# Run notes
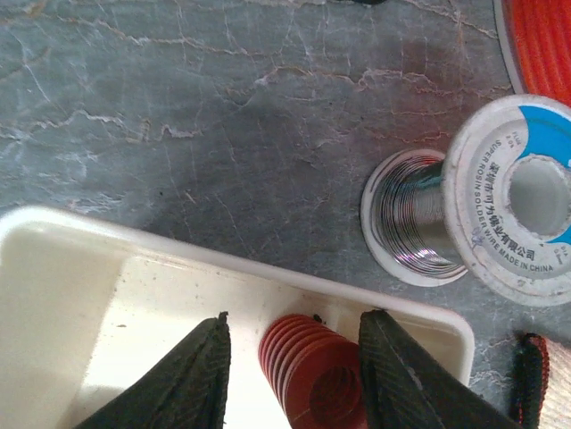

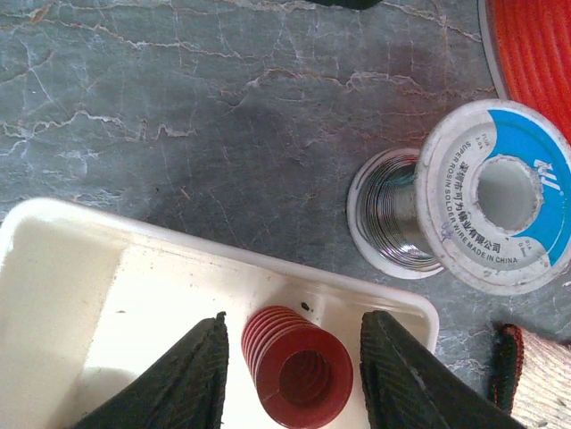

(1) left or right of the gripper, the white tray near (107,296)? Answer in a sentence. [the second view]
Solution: To reach the white tray near (107,296), the hand has to go left.
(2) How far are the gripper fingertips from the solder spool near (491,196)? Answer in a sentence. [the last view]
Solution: From the end effector fingertips to the solder spool near (491,196) it is 0.078 meters.
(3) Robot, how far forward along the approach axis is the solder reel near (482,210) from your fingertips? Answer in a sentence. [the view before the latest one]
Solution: Only counting the approach direction, the solder reel near (482,210) is forward of the fingertip plane by 0.019 meters.
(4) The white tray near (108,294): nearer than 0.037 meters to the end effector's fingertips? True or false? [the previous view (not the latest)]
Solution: false
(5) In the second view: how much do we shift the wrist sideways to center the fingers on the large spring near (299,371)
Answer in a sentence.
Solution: The lateral move that lines the hand up with the large spring near (299,371) is 0.004 meters right.
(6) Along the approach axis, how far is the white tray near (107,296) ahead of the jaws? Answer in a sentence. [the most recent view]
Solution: Moving straight along its axis, the tool tip reaches the level of the white tray near (107,296) after 0.035 meters.
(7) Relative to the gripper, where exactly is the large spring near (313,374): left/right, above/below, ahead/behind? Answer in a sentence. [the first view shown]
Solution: To land the fingertips on the large spring near (313,374), translate the gripper 0.007 meters right, 0.007 meters down and 0.008 meters back.
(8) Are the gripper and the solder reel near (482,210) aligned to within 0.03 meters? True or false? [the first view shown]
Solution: false
